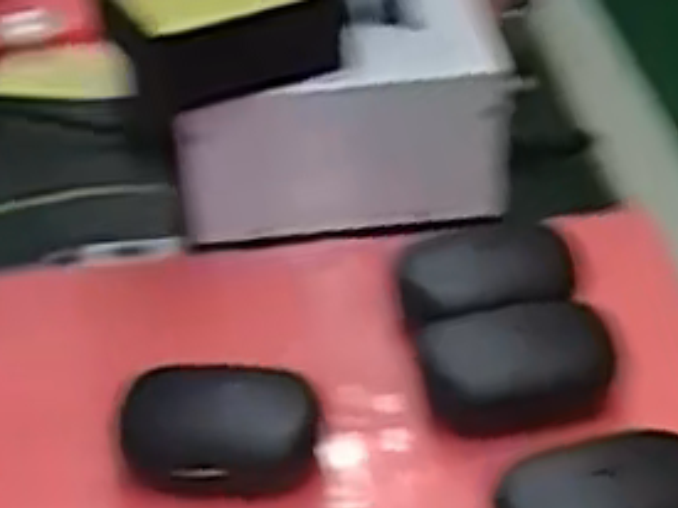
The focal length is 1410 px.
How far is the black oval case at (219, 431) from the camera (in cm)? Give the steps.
Edges: (118, 427), (319, 433)
Actual span ≈ 8.4 cm
Span in the image = √((319 − 118)² + (433 − 427)²) = 201 px
Distance = focal length × actual span / span in the image = 1410 × 8.4 / 201 = 58.9 cm
